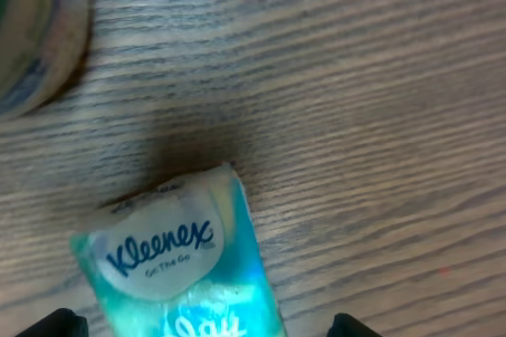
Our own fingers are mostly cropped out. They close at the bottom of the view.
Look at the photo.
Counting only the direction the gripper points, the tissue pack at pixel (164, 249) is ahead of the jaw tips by 1.3 centimetres.
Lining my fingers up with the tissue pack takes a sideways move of 1.0 centimetres left.
